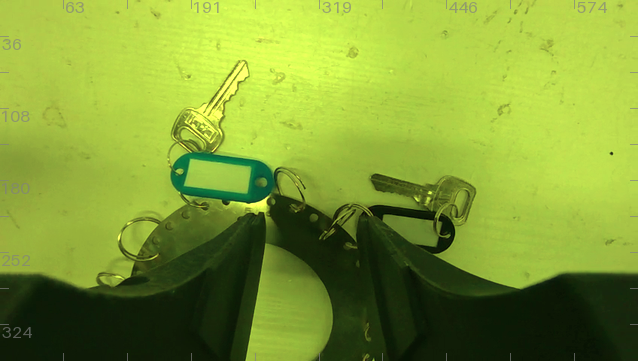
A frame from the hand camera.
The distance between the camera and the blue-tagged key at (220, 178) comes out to 16.1 cm.
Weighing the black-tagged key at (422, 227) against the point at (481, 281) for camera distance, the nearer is the point at (481, 281).
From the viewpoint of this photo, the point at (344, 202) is 16.7 cm away.
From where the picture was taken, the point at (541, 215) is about 16.4 cm away.
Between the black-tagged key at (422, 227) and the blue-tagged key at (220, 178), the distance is 10.5 cm.
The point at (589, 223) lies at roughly 16.4 cm from the camera.
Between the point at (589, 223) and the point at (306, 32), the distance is 17.1 cm.
